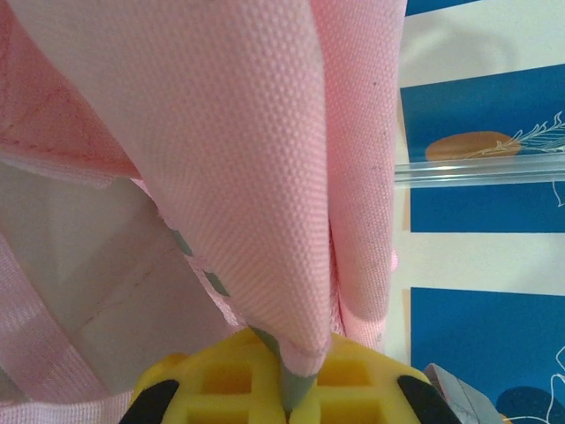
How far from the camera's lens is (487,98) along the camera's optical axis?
1.619 feet

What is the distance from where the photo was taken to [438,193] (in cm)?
71.1

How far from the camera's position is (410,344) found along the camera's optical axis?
64.9cm

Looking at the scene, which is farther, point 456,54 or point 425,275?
point 425,275

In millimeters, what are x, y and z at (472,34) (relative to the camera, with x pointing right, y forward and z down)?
(217, 393, -202)

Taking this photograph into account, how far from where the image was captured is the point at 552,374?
56.3cm

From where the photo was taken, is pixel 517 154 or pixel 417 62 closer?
pixel 417 62

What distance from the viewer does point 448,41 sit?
40.6 cm

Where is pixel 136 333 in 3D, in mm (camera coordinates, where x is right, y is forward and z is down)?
(-82, 193, 68)

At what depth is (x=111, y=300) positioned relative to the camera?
180mm

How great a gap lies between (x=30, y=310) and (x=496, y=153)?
28.00 inches

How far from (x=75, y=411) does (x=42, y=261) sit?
2.85 inches

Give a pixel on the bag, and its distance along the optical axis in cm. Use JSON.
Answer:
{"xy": [247, 167], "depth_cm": 5.0}

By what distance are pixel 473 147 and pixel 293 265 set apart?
67.6 centimetres

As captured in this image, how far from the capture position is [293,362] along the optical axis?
0.193 ft

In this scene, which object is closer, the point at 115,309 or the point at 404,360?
the point at 115,309

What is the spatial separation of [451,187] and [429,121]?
0.202 m

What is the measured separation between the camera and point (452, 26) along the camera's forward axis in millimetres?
385
